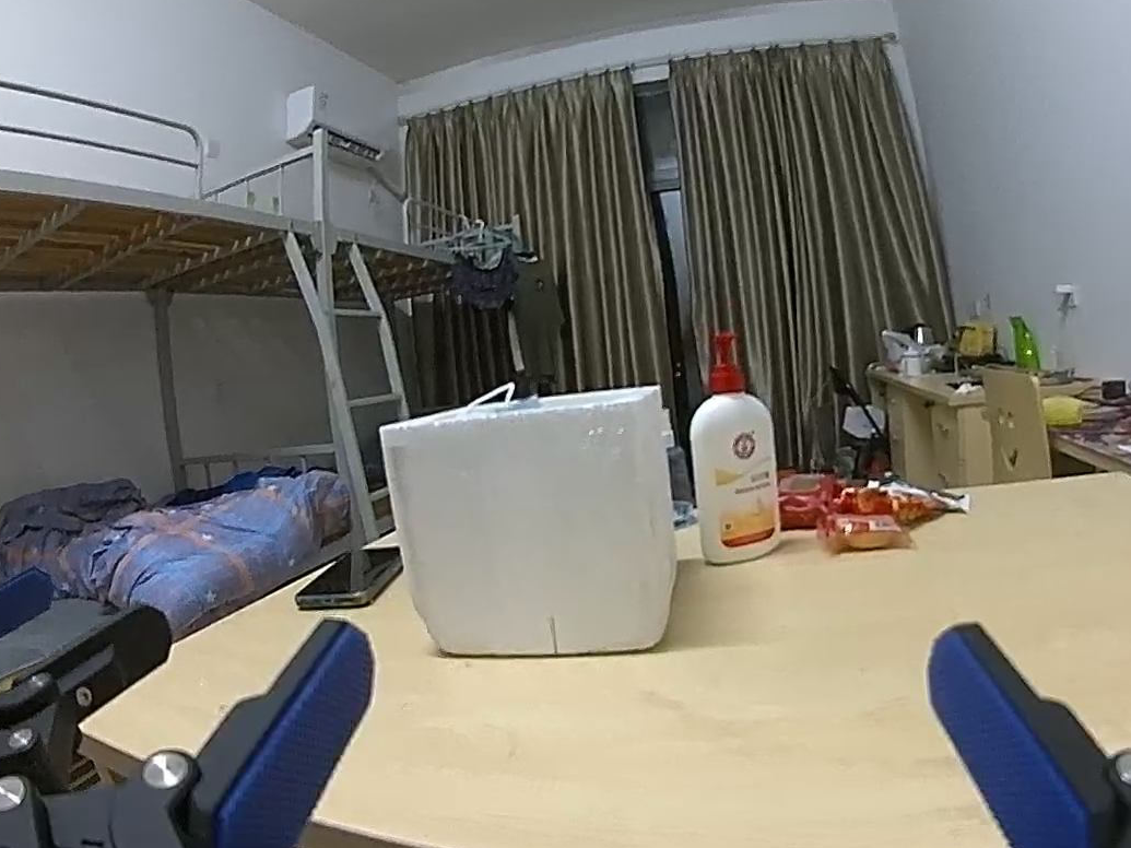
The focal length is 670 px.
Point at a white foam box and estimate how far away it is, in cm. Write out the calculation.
Location: (538, 521)
Opposite edges: (523, 399), (539, 656)
Size in pixels = √((539 - 523)² + (656 - 399)²) = 257 px
Physical size ≈ 15.8 cm
Depth = focal length · physical size / size in pixels = 670 · 15.8 / 257 = 41.2 cm
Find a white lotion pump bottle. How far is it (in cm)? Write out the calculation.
Location: (737, 471)
Opposite edges: (690, 452), (774, 443)
Size in pixels = √((774 - 690)² + (452 - 443)²) = 84 px
Physical size ≈ 7.1 cm
Depth = focal length · physical size / size in pixels = 670 · 7.1 / 84 = 56.6 cm
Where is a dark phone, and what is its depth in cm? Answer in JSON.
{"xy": [349, 577], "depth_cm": 56.2}
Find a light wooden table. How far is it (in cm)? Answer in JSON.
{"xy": [813, 726], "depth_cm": 29.0}
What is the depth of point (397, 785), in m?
0.261
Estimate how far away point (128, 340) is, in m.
1.958
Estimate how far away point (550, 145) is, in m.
3.718
